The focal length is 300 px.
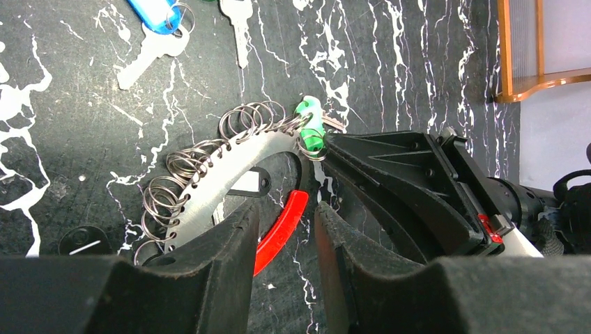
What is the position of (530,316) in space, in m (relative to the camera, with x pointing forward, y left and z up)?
(0.029, -0.024, -0.015)

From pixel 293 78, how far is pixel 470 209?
153 mm

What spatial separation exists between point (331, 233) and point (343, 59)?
212 millimetres

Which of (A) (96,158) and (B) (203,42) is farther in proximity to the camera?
(B) (203,42)

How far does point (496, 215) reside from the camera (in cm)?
17.5

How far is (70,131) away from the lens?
0.152m

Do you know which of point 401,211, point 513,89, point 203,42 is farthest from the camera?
point 513,89

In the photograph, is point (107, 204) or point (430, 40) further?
point (430, 40)

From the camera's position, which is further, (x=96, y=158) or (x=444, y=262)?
(x=96, y=158)

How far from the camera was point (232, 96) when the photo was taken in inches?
8.10

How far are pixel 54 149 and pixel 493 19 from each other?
1.902 ft

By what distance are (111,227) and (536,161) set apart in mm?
757

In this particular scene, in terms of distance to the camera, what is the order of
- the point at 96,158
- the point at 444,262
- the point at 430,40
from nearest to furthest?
1. the point at 444,262
2. the point at 96,158
3. the point at 430,40

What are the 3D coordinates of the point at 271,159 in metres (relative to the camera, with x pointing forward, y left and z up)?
(0.228, 0.014, 0.008)

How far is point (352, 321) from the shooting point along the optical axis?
6.3 cm

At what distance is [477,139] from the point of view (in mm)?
456

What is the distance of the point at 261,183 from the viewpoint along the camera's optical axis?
0.733 feet

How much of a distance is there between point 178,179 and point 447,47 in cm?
37.0

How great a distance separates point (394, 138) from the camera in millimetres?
237

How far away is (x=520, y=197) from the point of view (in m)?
0.212

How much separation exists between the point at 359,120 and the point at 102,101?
210mm

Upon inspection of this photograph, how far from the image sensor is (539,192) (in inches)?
9.09

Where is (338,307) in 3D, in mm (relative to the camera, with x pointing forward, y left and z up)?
(78, -13, -36)
